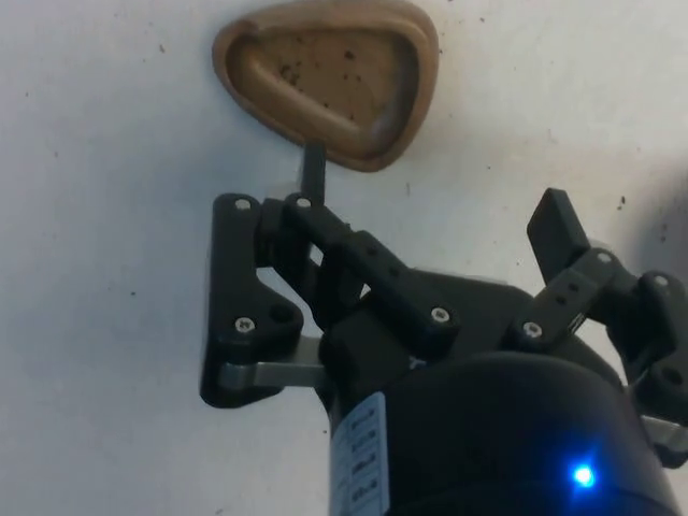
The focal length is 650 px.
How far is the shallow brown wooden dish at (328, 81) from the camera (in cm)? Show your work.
True size ≈ 9.6 cm
Opposite edges: (224, 86), (434, 86)
Size in the image = 434 − 224 = 210 px
Depth = focal length × true size ÷ size in the image = 650 × 9.6 ÷ 210 = 29.7 cm
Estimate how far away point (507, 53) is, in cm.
28.9
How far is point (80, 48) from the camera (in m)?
0.303
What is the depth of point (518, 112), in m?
0.305
